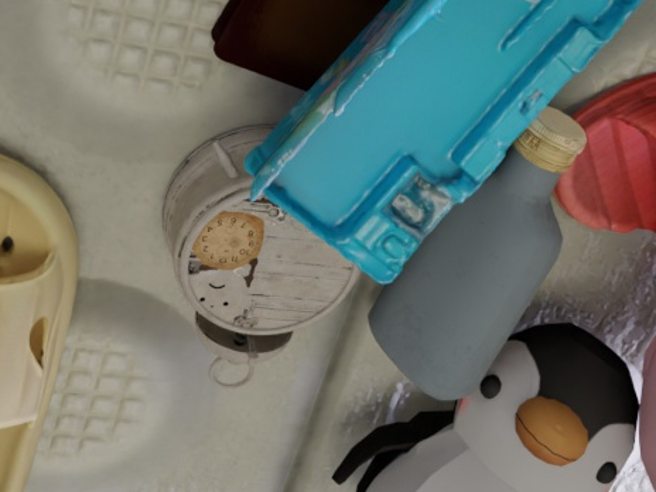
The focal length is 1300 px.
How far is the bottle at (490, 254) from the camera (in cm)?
68.4
